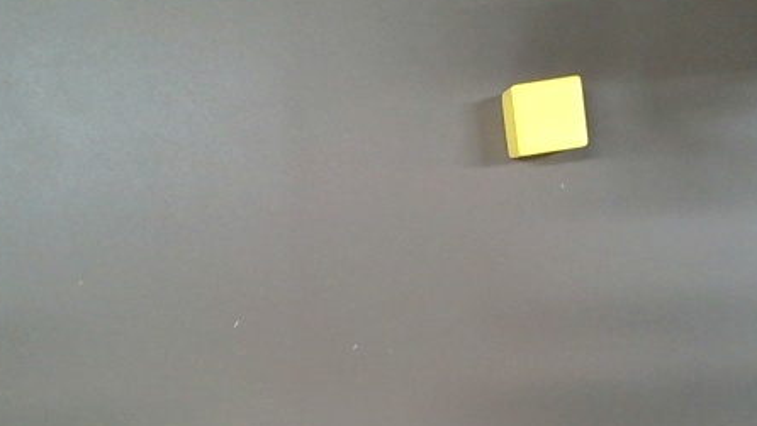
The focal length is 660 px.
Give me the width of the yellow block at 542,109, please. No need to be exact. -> About 6 cm
